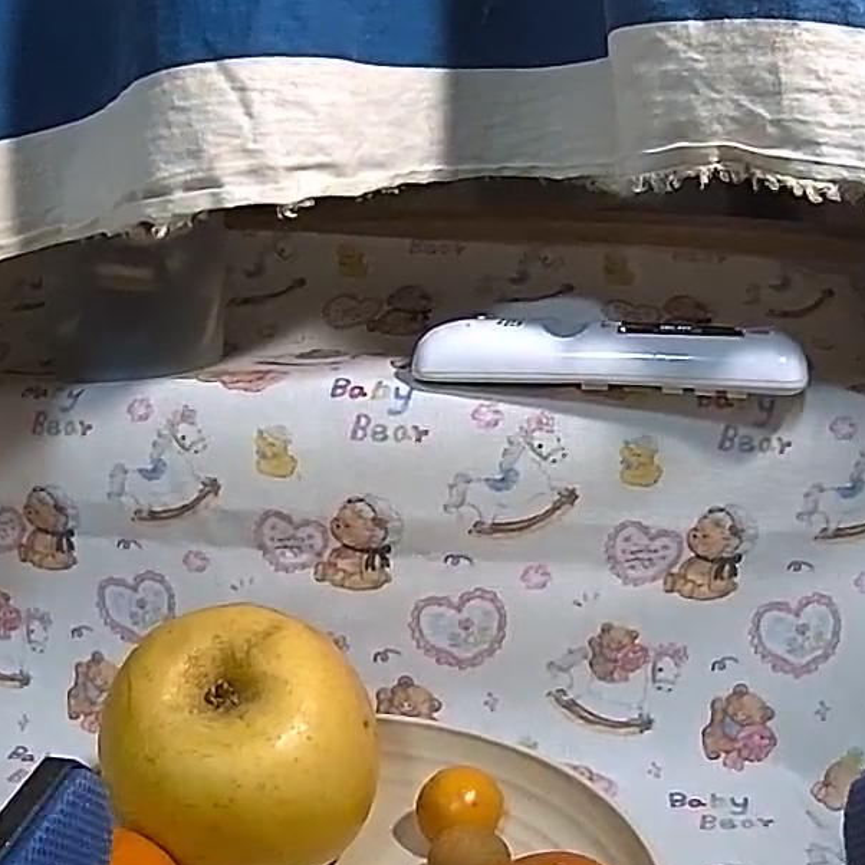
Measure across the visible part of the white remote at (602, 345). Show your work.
True span ≈ 13.7 cm
Edges: (418, 339), (804, 353)
Span in the image = √((804 - 418)² + (353 - 339)²) = 386 px
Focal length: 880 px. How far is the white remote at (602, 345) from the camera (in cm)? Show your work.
Distance from the camera = focal length · true span / span in the image = 880 · 13.7 / 386 = 31.2 cm
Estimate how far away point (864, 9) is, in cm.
21.1
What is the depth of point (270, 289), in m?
0.42
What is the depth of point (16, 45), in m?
0.25
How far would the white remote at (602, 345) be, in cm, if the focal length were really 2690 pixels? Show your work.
Distance from the camera = focal length · true span / span in the image = 2690 · 13.7 / 386 = 95.5 cm
